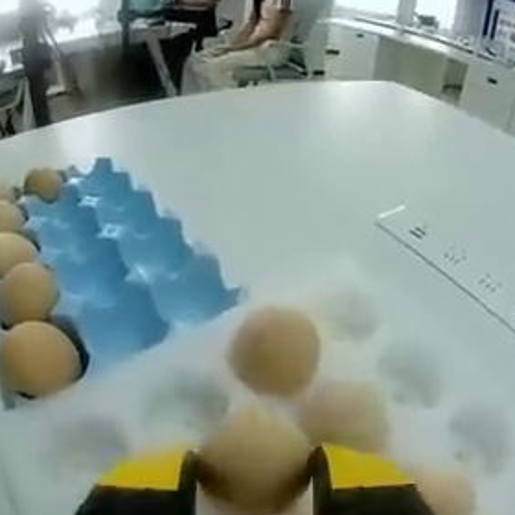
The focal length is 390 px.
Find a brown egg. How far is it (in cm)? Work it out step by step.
Position in the image: (274, 352)
Endpoints: (234, 340), (318, 361)
Apparent size = √((318 - 234)² + (361 - 340)²) = 87 px
True size ≈ 4.1 cm
Distance = focal length · true size / apparent size = 390 · 4.1 / 87 = 18.4 cm
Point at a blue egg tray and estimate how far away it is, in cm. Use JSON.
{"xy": [135, 284], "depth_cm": 21.6}
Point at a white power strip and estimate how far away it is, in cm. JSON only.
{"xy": [455, 256], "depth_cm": 31.4}
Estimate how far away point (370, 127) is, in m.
0.553
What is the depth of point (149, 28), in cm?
163.7
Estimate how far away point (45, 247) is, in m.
0.230
